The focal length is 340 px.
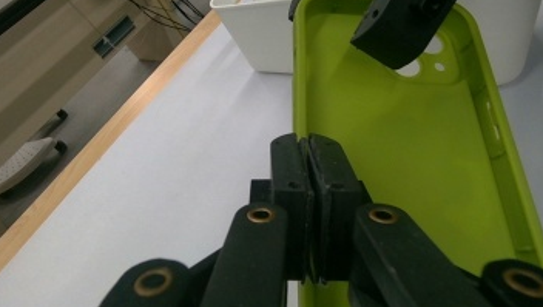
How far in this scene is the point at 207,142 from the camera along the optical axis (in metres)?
0.355

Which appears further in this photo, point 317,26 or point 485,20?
point 485,20

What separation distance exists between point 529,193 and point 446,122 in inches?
1.23

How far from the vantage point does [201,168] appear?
0.335 m

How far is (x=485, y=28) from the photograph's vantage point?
8.61 inches

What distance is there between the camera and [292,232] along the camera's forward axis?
0.078 meters

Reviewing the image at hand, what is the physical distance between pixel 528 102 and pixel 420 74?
17.5 centimetres

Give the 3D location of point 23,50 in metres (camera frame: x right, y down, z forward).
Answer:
(-0.896, -0.374, 1.184)

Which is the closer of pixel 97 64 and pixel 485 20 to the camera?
pixel 485 20

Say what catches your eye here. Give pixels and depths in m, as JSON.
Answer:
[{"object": "green phone case", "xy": [404, 150], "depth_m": 0.105}]

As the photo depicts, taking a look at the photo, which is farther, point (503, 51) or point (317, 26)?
point (503, 51)

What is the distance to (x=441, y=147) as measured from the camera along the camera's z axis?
0.107 meters

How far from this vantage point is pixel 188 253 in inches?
10.95

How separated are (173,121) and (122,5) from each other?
49.17 inches

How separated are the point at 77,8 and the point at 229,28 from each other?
48.48 inches

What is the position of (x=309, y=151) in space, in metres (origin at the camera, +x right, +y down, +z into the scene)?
(0.011, 0.000, 0.094)

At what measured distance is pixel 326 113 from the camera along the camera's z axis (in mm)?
110

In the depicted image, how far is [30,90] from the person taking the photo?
1.236m
